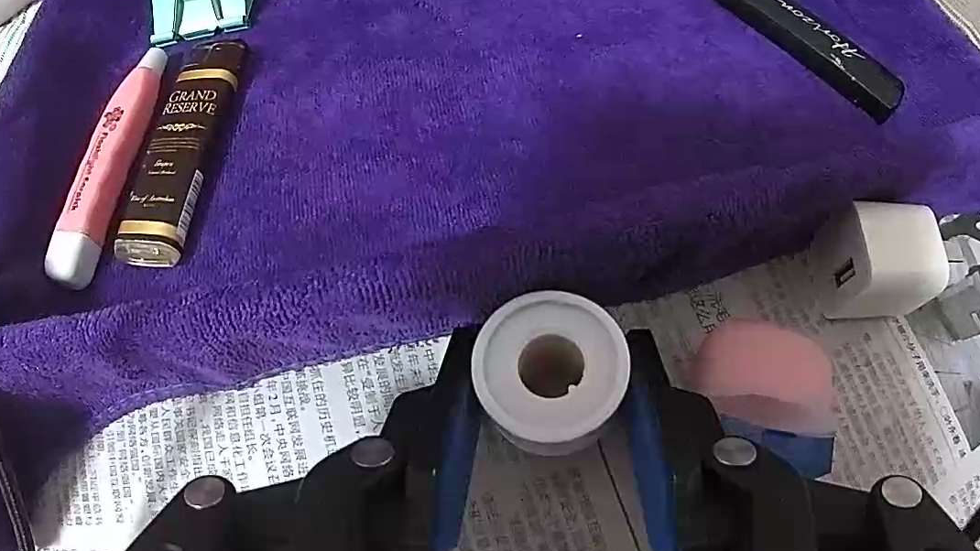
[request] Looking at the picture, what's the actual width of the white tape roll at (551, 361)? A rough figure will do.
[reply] 0.03 m.
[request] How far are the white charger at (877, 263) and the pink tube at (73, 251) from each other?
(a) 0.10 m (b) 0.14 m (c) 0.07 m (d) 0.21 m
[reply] d
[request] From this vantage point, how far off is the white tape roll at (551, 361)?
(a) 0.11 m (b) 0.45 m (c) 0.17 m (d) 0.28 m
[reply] a
